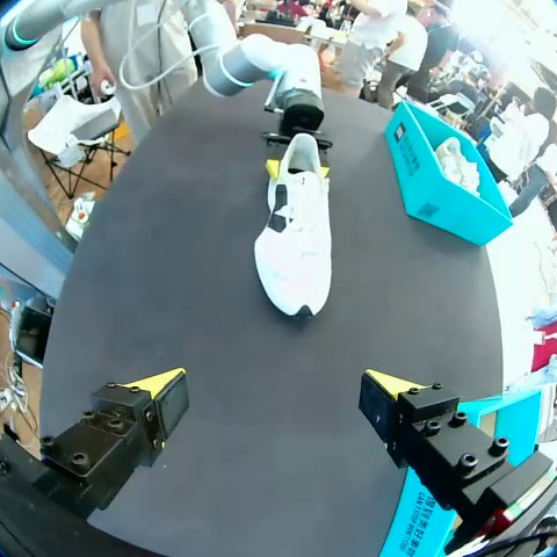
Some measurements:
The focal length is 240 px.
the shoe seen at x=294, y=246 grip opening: 9.3 cm
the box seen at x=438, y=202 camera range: 42.0 cm
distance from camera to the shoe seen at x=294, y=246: 32.2 cm
